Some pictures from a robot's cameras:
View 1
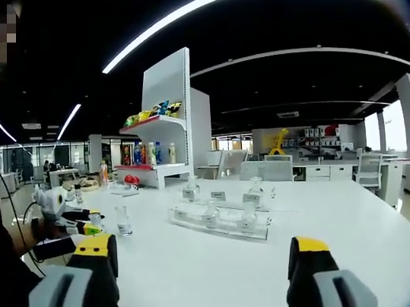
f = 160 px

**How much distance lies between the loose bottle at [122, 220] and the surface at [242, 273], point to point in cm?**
The actual distance between the loose bottle at [122, 220] and the surface at [242, 273] is close to 35.7 centimeters.

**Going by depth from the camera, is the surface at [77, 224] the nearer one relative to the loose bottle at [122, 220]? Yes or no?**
Yes.

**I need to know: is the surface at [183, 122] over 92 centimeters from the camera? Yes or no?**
Yes.

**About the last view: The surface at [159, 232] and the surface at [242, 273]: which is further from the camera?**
Of the surface at [159, 232] and the surface at [242, 273], the one farther from the camera is the surface at [159, 232].

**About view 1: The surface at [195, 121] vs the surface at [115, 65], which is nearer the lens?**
Of the surface at [115, 65] and the surface at [195, 121], the one nearer the lens is the surface at [115, 65].

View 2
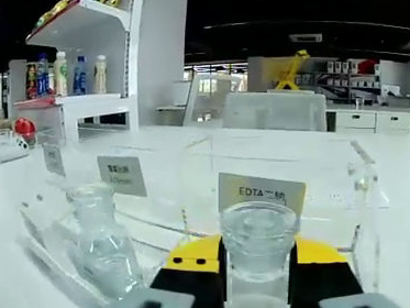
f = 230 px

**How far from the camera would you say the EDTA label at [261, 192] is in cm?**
The EDTA label at [261, 192] appears at a camera distance of 12.5 centimeters.

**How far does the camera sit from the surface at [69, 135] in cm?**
The surface at [69, 135] has a depth from the camera of 74.0 centimeters.

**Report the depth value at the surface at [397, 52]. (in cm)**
The surface at [397, 52] has a depth from the camera of 358.2 centimeters.

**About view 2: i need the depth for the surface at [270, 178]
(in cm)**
The camera is separated from the surface at [270, 178] by 12.4 centimeters.

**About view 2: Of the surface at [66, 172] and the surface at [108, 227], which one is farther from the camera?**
Of the two, the surface at [108, 227] and the surface at [66, 172], the farther is the surface at [66, 172].

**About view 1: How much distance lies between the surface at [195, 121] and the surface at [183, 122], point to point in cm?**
Taking depth into account, the surface at [195, 121] and the surface at [183, 122] are 219.5 centimeters apart.

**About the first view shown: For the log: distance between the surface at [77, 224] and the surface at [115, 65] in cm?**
The 3D distance between the surface at [77, 224] and the surface at [115, 65] comes to 276.4 centimeters.

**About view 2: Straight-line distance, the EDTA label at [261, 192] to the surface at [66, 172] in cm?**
From the EDTA label at [261, 192] to the surface at [66, 172] it is 20.1 centimeters.

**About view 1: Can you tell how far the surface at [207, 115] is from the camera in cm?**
From the look of it, the surface at [207, 115] is 392.1 centimeters from the camera.

